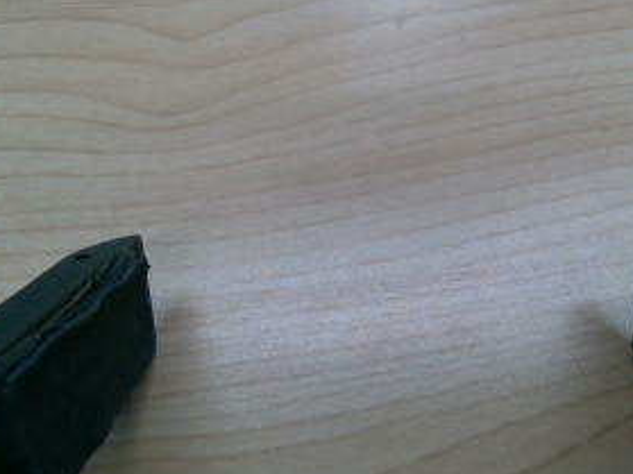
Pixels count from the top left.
Input: Depth to pixel [330, 105], please. No need to be exact.
Output: 0.15 m
Input: If you measured from the camera, would pixel [300, 46] or pixel [39, 336] be closer?
Output: pixel [39, 336]
Input: Pixel [162, 291] — depth? No need to be exact.
Output: 0.13 m
Input: Distance of pixel [627, 241] from the lens? No need to be exact.
Output: 0.13 m
